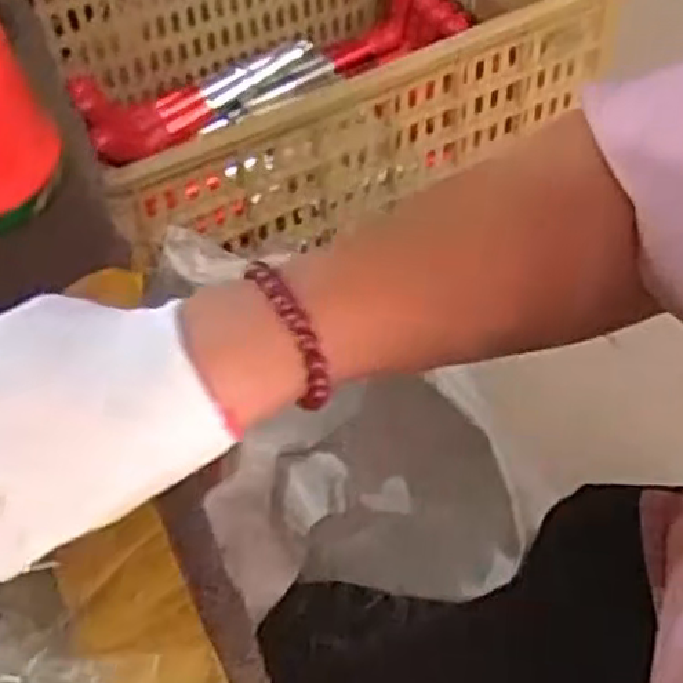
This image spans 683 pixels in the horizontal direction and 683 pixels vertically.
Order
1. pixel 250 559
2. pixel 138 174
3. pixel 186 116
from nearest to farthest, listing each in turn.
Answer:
pixel 250 559 → pixel 138 174 → pixel 186 116

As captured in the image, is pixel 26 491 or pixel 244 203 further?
pixel 244 203

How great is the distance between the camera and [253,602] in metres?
0.656

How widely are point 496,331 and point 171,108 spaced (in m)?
1.054

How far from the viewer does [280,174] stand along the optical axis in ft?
3.264

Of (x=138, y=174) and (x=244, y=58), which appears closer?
(x=138, y=174)

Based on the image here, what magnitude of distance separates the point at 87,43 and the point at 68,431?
1077 mm

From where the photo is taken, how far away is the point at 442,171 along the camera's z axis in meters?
1.151

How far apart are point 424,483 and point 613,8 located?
607 millimetres

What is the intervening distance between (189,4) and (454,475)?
84.5 centimetres

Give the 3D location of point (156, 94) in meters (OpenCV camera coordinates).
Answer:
(-0.263, -0.352, 1.382)

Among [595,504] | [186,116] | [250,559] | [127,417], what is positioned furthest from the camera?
[186,116]

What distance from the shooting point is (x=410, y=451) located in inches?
28.68

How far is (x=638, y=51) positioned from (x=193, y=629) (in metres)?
0.926

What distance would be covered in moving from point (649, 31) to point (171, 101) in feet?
2.146

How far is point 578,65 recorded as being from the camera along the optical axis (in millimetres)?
1090

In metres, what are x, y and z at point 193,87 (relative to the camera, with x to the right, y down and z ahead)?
(-0.209, -0.360, 1.370)

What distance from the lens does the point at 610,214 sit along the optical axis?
1.295 feet

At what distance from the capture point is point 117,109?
51.23 inches

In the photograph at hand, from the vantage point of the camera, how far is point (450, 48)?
0.961 m

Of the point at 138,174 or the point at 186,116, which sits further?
the point at 186,116

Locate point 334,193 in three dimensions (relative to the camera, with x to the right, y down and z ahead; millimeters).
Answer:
(-8, -165, 1081)

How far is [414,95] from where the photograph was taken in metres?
1.008
